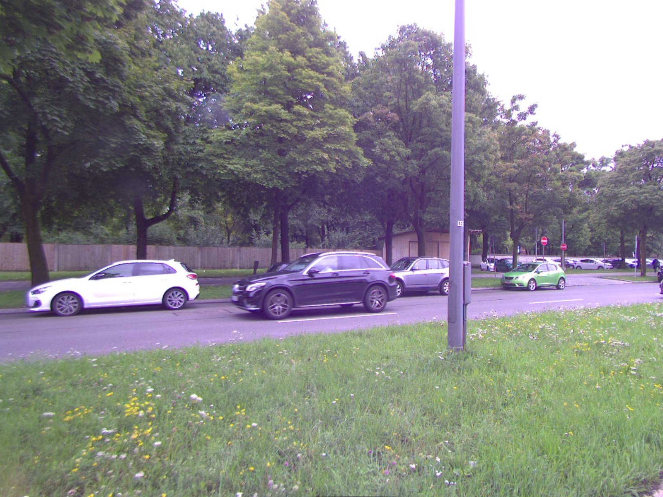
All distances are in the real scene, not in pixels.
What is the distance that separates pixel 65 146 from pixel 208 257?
64.1 feet

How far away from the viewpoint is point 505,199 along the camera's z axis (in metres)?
29.0

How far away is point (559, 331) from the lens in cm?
644

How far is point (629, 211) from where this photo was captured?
112ft

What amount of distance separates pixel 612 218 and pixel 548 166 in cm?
1465

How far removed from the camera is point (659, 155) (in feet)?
98.8

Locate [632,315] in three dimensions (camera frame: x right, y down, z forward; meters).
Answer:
(6.15, 1.32, 7.93)

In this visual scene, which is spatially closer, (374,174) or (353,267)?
(353,267)

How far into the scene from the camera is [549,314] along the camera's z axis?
7874mm

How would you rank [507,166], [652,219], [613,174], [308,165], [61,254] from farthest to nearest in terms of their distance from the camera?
[613,174] → [652,219] → [61,254] → [507,166] → [308,165]

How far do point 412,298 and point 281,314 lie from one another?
581 centimetres

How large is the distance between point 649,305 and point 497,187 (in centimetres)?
1933

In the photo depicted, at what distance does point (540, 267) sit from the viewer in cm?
2048

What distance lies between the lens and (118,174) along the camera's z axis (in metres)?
17.3

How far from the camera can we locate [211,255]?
112 ft

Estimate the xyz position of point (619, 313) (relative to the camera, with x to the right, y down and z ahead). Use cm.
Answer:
(549, 119, 741)

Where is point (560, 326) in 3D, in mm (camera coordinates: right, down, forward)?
(4006, 1303, 6859)

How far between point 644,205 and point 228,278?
33.7 metres

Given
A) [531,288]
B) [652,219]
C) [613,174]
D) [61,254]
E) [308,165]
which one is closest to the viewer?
[308,165]

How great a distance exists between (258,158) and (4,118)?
23.5 ft

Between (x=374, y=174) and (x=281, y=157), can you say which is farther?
(x=374, y=174)

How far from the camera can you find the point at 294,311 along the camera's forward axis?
10802 mm

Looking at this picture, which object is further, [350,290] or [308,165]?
[308,165]
